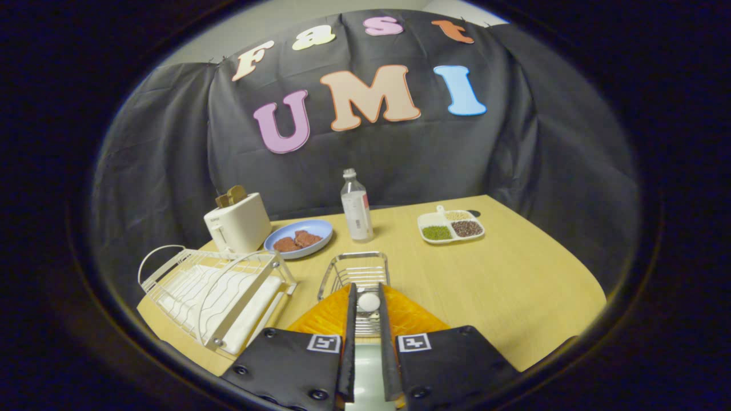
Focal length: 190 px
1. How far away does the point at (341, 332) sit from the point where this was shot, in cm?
7.8 centimeters
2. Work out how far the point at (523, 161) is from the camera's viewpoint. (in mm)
569 millimeters
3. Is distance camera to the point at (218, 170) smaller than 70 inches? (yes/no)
yes
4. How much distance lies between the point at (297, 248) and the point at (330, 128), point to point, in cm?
52.0 centimeters
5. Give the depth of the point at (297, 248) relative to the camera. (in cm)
44.5 centimeters
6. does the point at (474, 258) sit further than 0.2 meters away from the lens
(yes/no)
yes
